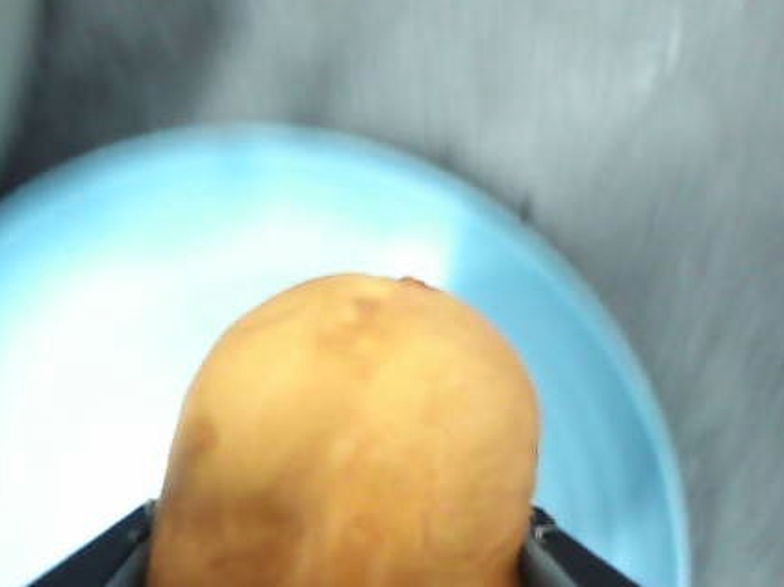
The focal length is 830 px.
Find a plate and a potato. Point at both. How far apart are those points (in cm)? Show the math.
Plate: at (8, 402), depth ≈ 21.7 cm
Potato: at (340, 541), depth ≈ 9.5 cm
Gap across the image ≈ 8.6 cm
Depth gap = 21.7 − 9.5 = 12.2 cm
Straight-line distance = √(gap across the image² + depth gap²) = √(8.6² + 12.2²) = 14.9 cm
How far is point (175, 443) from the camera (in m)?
0.11
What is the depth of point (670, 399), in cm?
21.4
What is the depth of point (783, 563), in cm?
20.9
